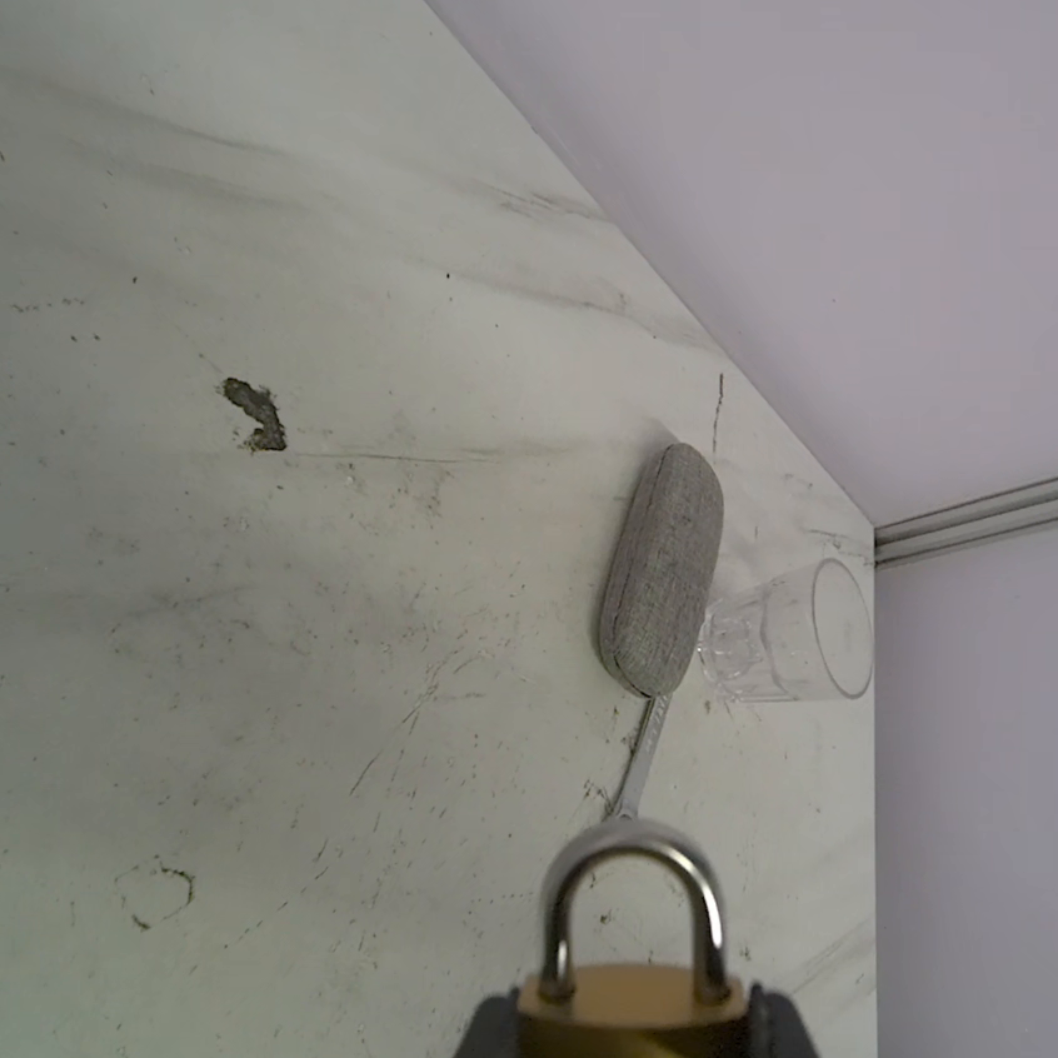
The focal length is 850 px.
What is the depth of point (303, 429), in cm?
35.5
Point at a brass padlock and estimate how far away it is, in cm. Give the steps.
Pixel: (630, 1037)
Opposite edges: (520, 1033), (744, 1033)
Size in pixels = 744 - 520 = 224 px
Real size ~ 2.2 cm
Depth = focal length * real size / size in pixels = 850 * 2.2 / 224 = 8.3 cm
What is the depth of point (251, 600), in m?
0.32
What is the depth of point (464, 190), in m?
0.47
